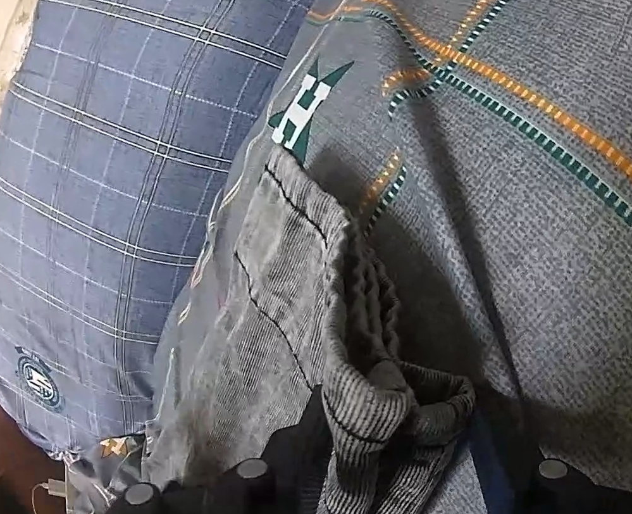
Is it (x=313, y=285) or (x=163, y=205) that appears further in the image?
(x=163, y=205)

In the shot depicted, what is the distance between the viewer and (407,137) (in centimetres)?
15.4

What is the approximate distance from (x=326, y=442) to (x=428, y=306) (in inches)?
2.28

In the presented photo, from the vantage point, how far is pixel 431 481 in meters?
0.104

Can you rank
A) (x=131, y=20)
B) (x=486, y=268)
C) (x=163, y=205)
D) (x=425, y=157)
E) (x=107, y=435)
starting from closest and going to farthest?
(x=486, y=268) → (x=425, y=157) → (x=131, y=20) → (x=163, y=205) → (x=107, y=435)

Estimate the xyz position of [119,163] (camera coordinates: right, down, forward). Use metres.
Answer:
(-0.255, -0.120, 0.444)

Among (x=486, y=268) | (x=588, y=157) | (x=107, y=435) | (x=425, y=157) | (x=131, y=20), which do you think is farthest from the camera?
(x=107, y=435)

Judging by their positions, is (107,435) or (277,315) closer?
(277,315)

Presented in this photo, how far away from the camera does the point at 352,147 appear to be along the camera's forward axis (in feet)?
0.608

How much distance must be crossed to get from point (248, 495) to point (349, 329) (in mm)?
64

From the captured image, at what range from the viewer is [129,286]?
0.524 m

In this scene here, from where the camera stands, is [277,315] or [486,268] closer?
[486,268]

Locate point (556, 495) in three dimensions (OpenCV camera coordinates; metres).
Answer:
(0.047, 0.049, 0.057)

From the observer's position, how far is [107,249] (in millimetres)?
496

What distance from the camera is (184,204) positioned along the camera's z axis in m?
0.478

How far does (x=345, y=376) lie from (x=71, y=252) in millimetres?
547

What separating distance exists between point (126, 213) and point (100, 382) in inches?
13.00

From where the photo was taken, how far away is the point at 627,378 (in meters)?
0.068

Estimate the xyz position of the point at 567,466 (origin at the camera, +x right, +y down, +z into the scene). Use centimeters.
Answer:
(5.4, 4.6, 6.4)

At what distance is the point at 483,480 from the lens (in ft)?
0.250

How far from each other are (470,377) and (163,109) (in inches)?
17.35

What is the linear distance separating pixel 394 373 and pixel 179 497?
0.068 m

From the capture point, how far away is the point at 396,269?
143mm
